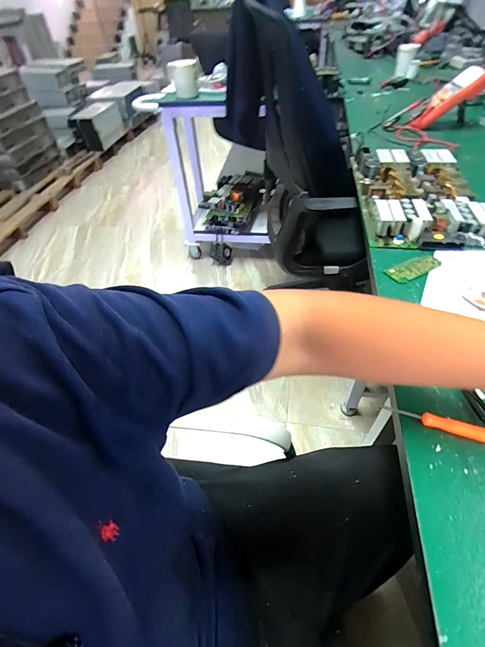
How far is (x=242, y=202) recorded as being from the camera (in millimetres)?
1643

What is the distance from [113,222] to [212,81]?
4.035 feet

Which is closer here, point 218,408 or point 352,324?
point 352,324

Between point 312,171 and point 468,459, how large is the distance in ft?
3.844

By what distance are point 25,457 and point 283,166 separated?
1.283 m

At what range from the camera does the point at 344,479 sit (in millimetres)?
483

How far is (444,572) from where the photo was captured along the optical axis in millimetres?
235

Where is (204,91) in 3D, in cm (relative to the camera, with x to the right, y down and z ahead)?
(-17.3, -104.9, 147.5)

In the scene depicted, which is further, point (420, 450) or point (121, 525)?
point (420, 450)

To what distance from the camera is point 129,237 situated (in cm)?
226.6

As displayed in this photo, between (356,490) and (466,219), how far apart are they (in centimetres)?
46.6

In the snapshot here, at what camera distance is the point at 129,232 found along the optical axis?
2.246 m

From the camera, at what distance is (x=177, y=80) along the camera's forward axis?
139.9cm

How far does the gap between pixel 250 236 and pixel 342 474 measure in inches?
56.22

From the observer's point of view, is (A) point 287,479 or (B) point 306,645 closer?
(B) point 306,645

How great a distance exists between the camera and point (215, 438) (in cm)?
65.9

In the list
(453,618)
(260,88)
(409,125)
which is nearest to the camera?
(453,618)

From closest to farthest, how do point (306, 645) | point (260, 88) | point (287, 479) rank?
1. point (306, 645)
2. point (287, 479)
3. point (260, 88)

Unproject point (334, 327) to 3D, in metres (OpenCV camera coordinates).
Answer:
(0.076, 0.004, 0.264)

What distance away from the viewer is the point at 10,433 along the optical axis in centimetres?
16.0

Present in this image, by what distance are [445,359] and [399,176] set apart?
49.3cm

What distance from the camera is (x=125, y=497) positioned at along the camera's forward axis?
0.791ft

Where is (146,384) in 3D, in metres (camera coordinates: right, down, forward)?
(-0.066, 0.042, 0.217)
